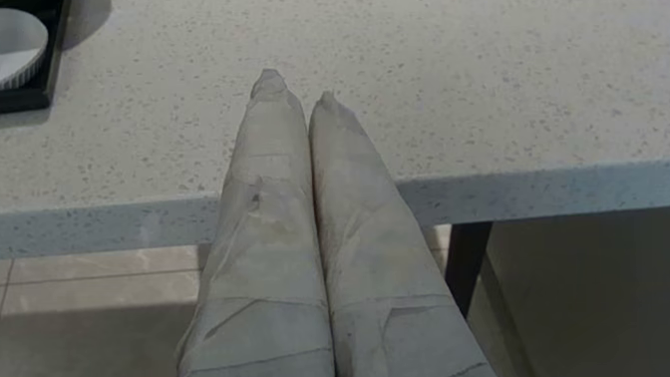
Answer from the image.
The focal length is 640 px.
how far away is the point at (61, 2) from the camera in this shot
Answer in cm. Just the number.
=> 43.2
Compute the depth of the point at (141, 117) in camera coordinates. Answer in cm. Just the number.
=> 36.3
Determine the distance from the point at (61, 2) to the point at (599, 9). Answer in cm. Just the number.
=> 37.1
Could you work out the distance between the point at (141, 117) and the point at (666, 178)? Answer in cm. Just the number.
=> 28.9
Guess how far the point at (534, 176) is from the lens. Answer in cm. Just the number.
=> 34.6
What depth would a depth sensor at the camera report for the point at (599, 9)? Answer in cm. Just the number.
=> 45.0
